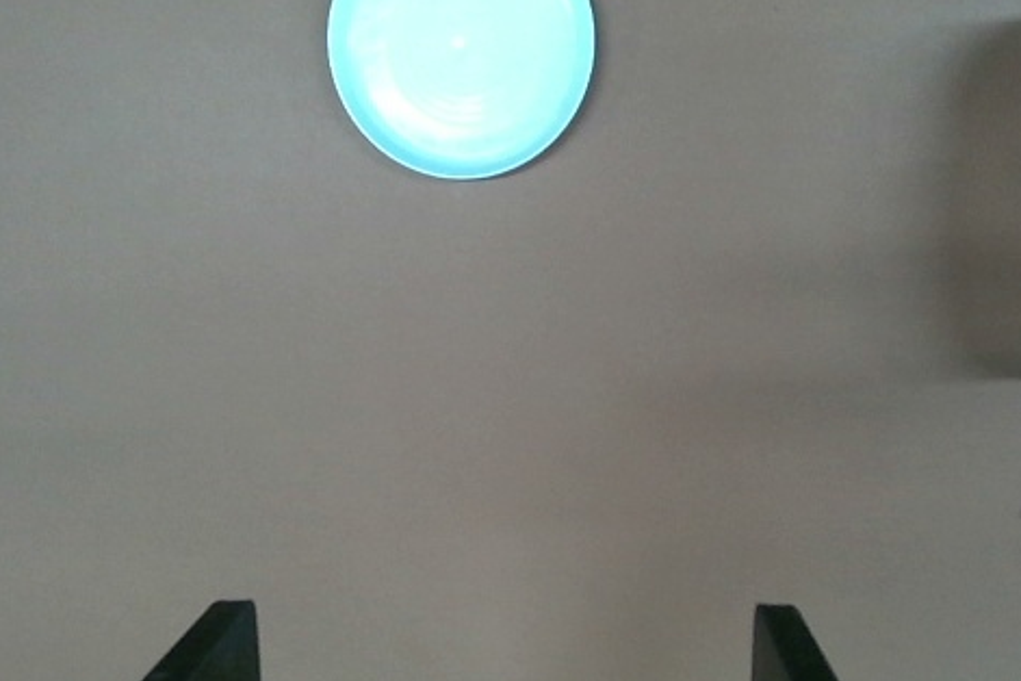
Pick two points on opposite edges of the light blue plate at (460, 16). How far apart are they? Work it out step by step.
True span ≈ 18.4 cm
Edge pixels: (328, 40), (592, 40)
Span in pixels = 592 − 328 = 264 px
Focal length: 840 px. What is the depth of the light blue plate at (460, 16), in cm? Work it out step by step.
Distance from the camera = focal length × true span ÷ span in pixels = 840 × 18.4 ÷ 264 = 58.5 cm
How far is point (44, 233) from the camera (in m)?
0.631
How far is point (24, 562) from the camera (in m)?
0.682
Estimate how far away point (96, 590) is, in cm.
68.4
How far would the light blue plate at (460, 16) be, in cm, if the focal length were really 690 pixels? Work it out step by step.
Distance from the camera = focal length × true span ÷ span in pixels = 690 × 18.4 ÷ 264 = 48.1 cm
